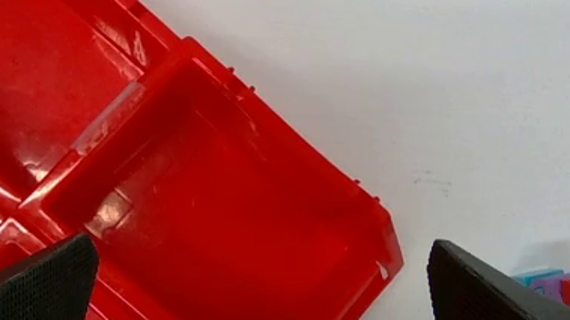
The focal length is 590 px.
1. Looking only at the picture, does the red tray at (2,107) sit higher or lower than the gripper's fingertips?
higher
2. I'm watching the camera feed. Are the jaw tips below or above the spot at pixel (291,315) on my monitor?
above
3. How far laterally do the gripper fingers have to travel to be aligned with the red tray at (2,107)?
left: 16.5 centimetres
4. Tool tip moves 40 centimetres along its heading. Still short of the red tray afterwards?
no
